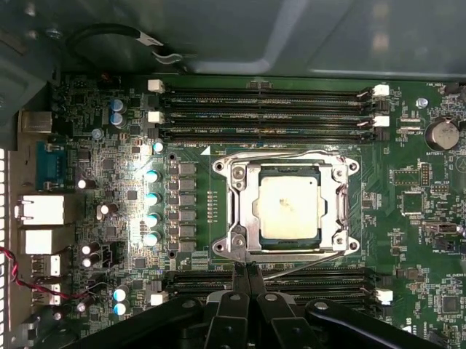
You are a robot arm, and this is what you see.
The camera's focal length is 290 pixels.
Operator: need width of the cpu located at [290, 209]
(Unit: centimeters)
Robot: 4.5 cm
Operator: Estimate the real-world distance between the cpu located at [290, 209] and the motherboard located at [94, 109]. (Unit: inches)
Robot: 5.9 in
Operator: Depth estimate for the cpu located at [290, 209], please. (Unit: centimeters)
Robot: 19.6 cm
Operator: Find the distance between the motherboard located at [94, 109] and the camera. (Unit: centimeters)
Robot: 19.7 cm
